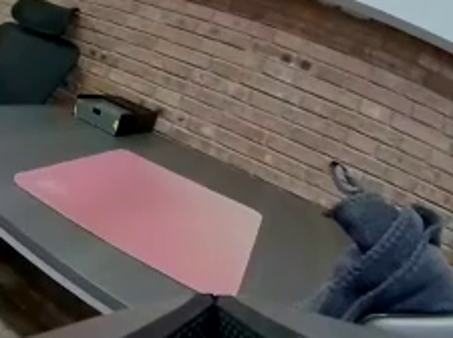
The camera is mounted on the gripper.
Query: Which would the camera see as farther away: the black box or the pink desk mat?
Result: the black box
